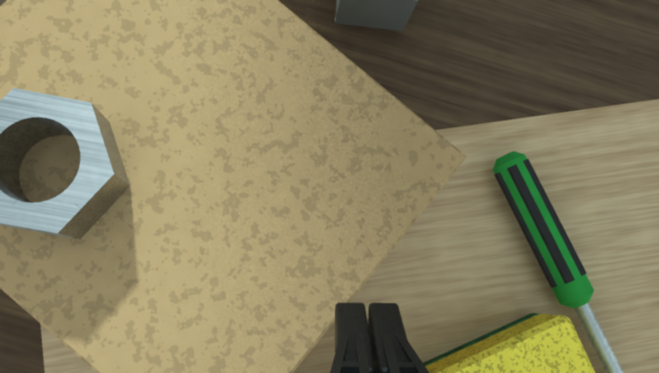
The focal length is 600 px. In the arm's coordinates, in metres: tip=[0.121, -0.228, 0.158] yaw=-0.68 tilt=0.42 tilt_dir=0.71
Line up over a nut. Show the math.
Nut: pixel (92, 179)
Going straight down, the gripper lands at: (329, 309)
Offset right in the image ≈ -0.065 m
Offset up in the image ≈ 0.032 m
Image right, in the arm's axes = (cos(yaw), sin(yaw)) = (cos(-0.68), sin(-0.68)) = (0.778, -0.629)
Image up, in the arm's axes = (-sin(yaw), cos(yaw)) = (0.629, 0.778)
Move = offset right × image right + offset up × image up = -0.065 × (0.778, -0.629) + 0.032 × (0.629, 0.778) = (-0.030, 0.066) m
Target = tip + move = (0.121, -0.228) + (-0.030, 0.066) = (0.091, -0.162) m
Length of the move = √((-0.030)² + 0.066²) = 0.072 m
Lined up to begin with (within 0.02 m)? 0.072 ≥ 0.02, so no
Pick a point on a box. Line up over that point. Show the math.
Box: pixel (214, 179)
Going straight down, the gripper lands at: (329, 309)
Offset right in the image ≈ -0.038 m
Offset up in the image ≈ 0.036 m
Image right, in the arm's axes = (cos(yaw), sin(yaw)) = (cos(-0.68), sin(-0.68)) = (0.778, -0.629)
Image up, in the arm's axes = (-sin(yaw), cos(yaw)) = (0.629, 0.778)
Move = offset right × image right + offset up × image up = -0.038 × (0.778, -0.629) + 0.036 × (0.629, 0.778) = (-0.007, 0.052) m
Target = tip + move = (0.121, -0.228) + (-0.007, 0.052) = (0.114, -0.176) m
Length of the move = √((-0.007)² + 0.052²) = 0.052 m
Lined up to begin with (within 0.02 m)? 0.052 ≥ 0.02, so no
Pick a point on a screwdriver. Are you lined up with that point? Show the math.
Screwdriver: pixel (552, 247)
Going straight down, the gripper lands at: (329, 309)
Offset right in the image ≈ 0.080 m
Offset up in the image ≈ 0.024 m
Image right, in the arm's axes = (cos(yaw), sin(yaw)) = (cos(-0.68), sin(-0.68)) = (0.778, -0.629)
Image up, in the arm's axes = (-sin(yaw), cos(yaw)) = (0.629, 0.778)
Move = offset right × image right + offset up × image up = 0.080 × (0.778, -0.629) + 0.024 × (0.629, 0.778) = (0.077, -0.032) m
Target = tip + move = (0.121, -0.228) + (0.077, -0.032) = (0.198, -0.260) m
Length of the move = √(0.077² + (-0.032)²) = 0.083 m
Lined up (within 0.02 m)? 0.083 ≥ 0.02, so no
